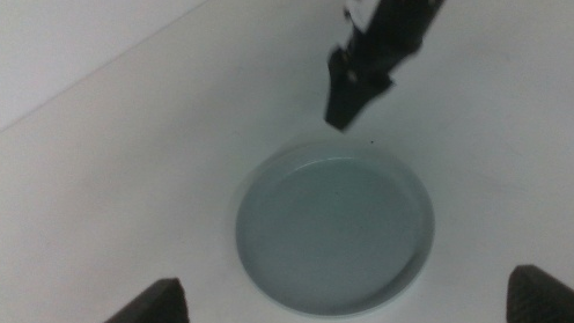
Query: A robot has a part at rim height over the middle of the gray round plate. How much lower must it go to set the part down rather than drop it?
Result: 0.5 in
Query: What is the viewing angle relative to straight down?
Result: 41°
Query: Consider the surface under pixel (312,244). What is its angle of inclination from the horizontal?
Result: 3°
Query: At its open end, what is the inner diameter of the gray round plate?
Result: 7.1 in
